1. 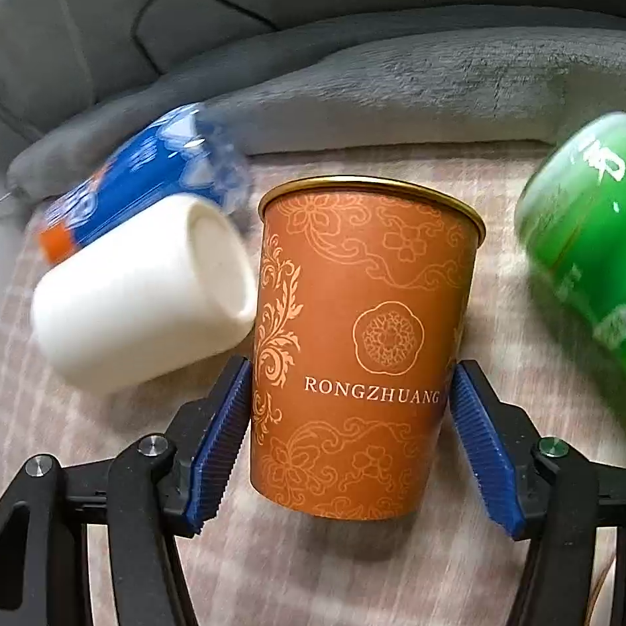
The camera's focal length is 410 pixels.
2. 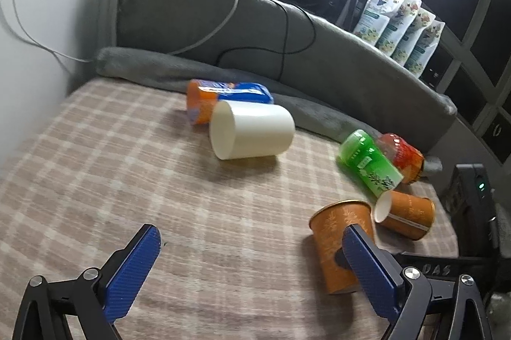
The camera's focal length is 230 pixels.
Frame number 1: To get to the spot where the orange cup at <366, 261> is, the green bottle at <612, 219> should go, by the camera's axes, 6.8 centimeters left, 1.1 centimeters down and 0.1 centimeters forward.
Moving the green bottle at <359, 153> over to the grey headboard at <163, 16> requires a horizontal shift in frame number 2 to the left.
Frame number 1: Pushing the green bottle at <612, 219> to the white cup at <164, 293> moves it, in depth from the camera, farther
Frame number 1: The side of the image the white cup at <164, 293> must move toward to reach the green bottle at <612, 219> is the right.
